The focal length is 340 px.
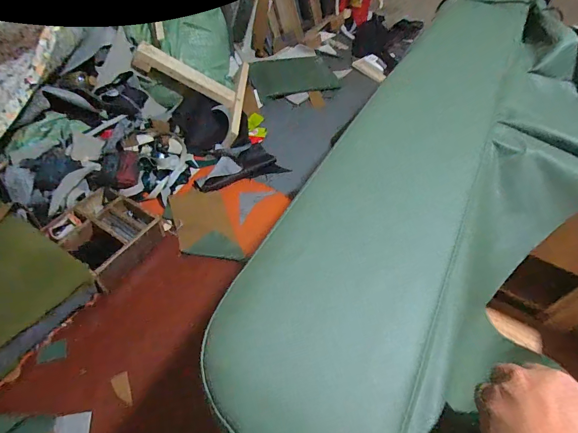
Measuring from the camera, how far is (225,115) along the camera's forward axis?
3.942ft

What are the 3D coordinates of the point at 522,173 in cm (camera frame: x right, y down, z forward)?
(41.4, -7.7, 60.9)

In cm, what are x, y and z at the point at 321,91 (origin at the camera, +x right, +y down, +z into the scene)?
(13.7, -52.8, 144.5)

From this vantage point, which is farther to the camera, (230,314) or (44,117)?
(44,117)

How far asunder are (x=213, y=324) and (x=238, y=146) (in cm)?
92.4

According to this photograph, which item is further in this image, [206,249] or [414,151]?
[206,249]

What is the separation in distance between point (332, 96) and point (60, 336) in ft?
4.035

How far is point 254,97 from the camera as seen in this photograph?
1.368 m

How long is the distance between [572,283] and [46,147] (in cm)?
135.9

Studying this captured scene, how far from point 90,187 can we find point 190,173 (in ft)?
0.960

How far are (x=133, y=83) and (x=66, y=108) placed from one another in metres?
0.245

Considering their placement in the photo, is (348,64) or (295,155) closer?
(295,155)

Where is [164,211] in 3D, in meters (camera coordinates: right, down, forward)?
(-0.364, -0.015, 1.003)

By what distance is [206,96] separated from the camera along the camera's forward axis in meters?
1.237

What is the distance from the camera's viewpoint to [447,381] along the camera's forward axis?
367 mm

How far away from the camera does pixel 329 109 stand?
136.8 cm

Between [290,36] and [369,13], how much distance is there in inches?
18.82

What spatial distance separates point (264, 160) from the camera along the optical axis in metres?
1.147

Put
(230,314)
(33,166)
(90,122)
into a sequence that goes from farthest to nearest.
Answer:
(90,122)
(33,166)
(230,314)

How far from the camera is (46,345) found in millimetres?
767

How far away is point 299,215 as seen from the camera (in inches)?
14.90

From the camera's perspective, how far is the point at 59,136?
0.975 meters

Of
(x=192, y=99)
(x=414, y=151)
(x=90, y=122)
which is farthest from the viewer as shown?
(x=192, y=99)
